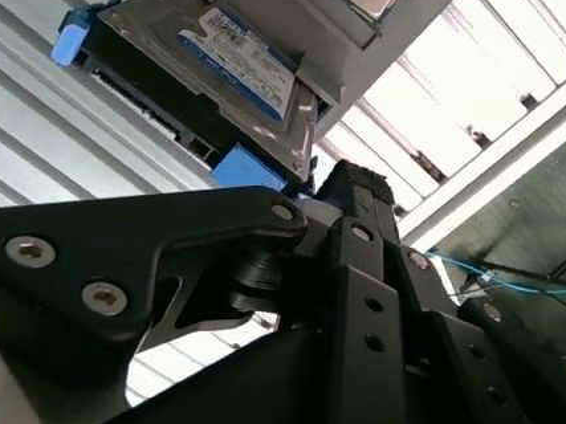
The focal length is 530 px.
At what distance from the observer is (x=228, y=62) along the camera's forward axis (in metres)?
0.252

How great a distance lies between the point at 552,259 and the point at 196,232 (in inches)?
57.52

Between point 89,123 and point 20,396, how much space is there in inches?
13.76

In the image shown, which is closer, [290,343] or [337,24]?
[290,343]

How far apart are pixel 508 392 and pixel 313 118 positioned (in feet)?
0.716

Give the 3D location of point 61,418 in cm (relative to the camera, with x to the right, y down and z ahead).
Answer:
(-2.8, 2.6, 6.7)

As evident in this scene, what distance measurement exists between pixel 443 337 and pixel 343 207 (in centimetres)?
6.0

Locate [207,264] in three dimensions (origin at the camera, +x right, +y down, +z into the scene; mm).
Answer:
(-14, 10, 100)

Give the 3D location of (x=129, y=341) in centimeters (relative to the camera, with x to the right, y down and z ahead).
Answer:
(-2.0, 1.7, 7.0)

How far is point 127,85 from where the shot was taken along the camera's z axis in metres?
0.209

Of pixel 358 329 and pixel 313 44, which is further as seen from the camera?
pixel 313 44

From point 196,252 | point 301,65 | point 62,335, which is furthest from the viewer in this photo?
point 301,65

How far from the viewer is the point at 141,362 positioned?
50.4 cm

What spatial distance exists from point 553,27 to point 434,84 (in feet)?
0.267

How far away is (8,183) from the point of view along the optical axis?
42.2 cm

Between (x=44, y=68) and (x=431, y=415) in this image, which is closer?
(x=431, y=415)

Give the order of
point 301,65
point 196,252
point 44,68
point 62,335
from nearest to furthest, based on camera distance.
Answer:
1. point 62,335
2. point 196,252
3. point 301,65
4. point 44,68

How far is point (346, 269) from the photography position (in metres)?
0.098

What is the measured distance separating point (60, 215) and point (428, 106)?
0.313 meters

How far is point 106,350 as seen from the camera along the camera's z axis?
0.069m

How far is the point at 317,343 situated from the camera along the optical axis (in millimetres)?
87

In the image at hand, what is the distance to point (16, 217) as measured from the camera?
7.9cm

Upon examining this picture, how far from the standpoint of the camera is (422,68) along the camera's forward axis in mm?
345
